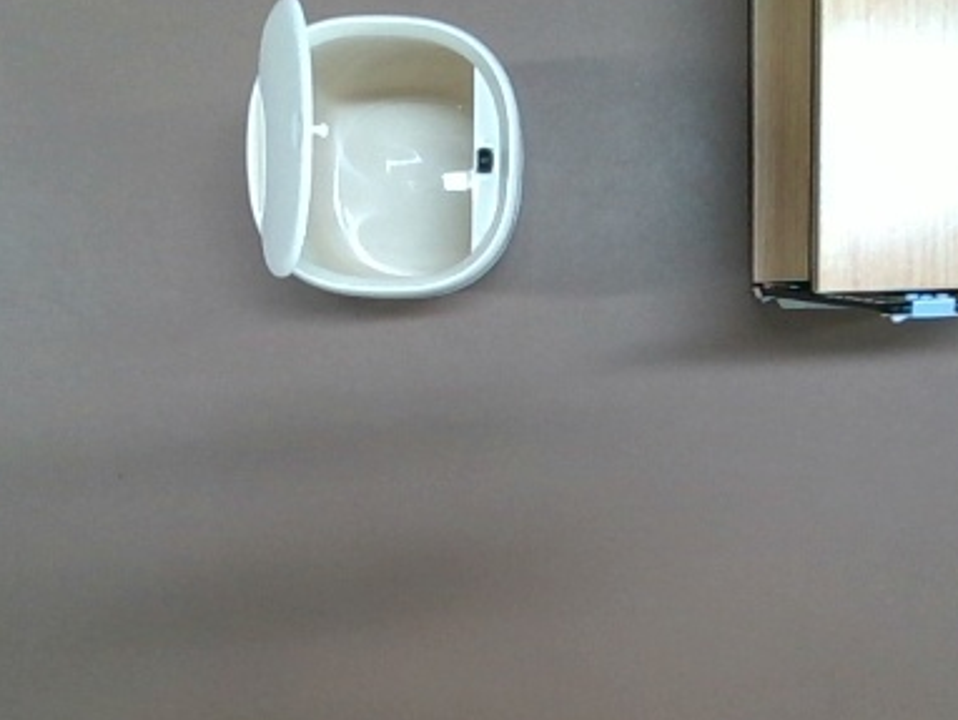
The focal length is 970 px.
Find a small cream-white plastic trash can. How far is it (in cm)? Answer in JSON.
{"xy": [382, 159], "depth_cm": 58.9}
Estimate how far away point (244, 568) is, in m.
0.644
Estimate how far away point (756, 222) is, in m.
0.578
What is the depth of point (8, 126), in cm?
59.8
